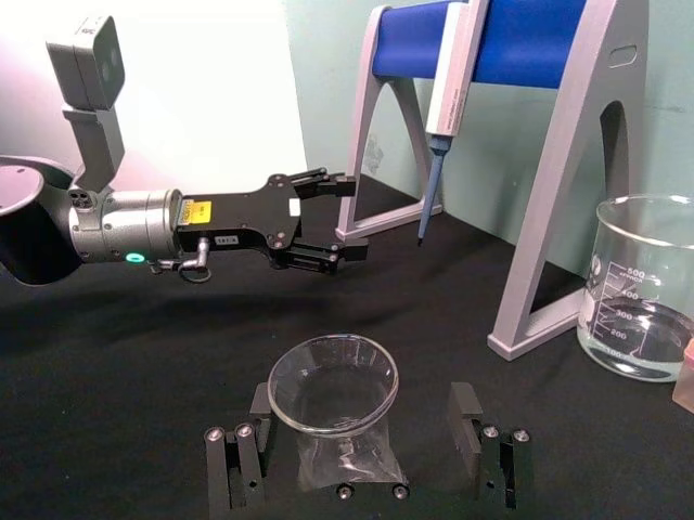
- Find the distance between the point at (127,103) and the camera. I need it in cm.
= 90.9
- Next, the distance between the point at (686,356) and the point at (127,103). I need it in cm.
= 101.7
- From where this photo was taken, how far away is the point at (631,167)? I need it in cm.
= 32.8
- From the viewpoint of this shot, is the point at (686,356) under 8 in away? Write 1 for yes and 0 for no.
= 0
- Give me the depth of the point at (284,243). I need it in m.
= 0.318
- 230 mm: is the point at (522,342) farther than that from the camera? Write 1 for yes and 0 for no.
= 1
